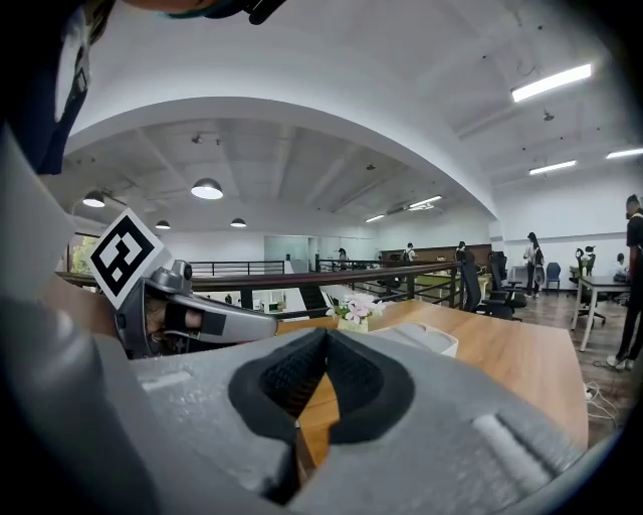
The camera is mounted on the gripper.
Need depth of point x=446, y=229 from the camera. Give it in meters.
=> Close to 4.566 m.
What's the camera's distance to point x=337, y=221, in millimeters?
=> About 6072 mm.
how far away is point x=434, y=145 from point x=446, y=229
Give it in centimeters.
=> Around 427.0 cm.
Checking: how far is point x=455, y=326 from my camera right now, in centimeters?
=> That's 53.2 cm.
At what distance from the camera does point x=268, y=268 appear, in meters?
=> The depth is 5.213 m.
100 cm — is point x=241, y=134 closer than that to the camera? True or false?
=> false
